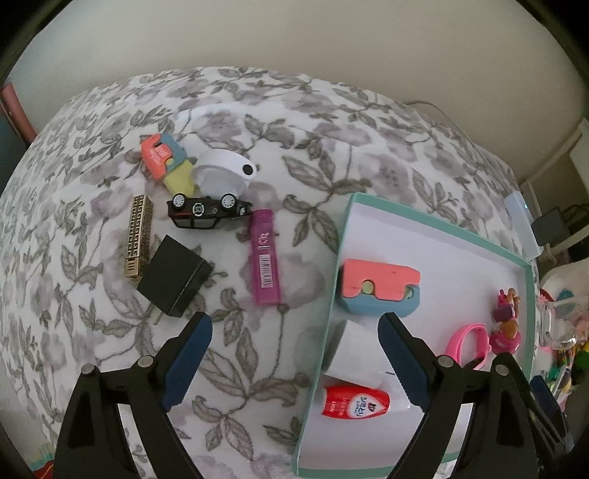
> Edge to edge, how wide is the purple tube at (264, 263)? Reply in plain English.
I'd put it at 0.020 m.
